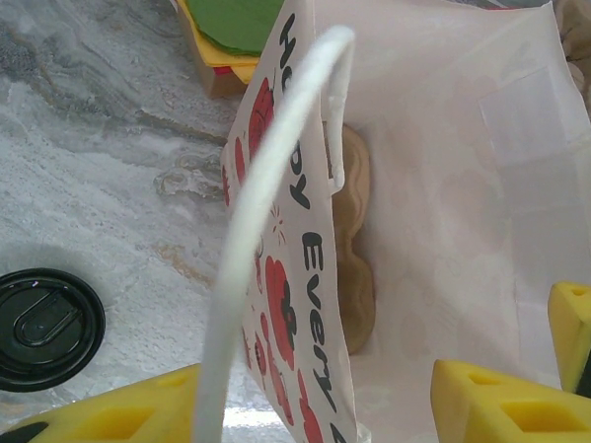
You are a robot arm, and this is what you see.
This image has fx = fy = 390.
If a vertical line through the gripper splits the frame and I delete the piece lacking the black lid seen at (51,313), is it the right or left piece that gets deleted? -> right
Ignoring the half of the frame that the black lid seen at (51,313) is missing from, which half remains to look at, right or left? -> left
